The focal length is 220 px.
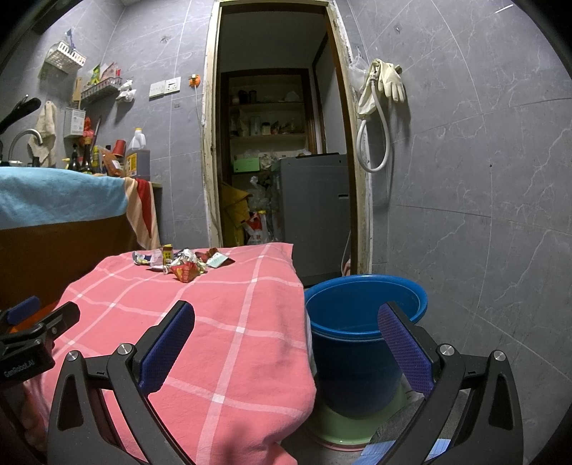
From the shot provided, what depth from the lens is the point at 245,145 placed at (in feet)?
6.808

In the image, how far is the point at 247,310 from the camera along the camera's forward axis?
271 mm

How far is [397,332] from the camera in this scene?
0.085 m

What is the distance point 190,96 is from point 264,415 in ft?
3.741

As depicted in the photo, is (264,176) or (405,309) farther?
(264,176)

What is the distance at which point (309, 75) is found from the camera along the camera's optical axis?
75.35 inches

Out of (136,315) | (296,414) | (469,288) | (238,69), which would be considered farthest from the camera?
(238,69)

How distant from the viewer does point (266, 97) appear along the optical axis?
2019mm

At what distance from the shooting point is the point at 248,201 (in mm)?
1972

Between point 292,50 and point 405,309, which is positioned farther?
point 292,50

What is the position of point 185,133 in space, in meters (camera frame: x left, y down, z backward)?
(0.445, -0.475, -0.846)

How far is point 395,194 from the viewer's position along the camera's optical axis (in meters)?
0.911

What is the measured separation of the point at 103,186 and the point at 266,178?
1.482 metres

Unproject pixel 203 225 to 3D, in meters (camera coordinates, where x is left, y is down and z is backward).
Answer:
(0.359, -0.060, -0.934)

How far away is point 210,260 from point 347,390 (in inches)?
15.54

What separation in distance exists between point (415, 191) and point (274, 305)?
77.2cm

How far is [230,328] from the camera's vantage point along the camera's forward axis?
241mm
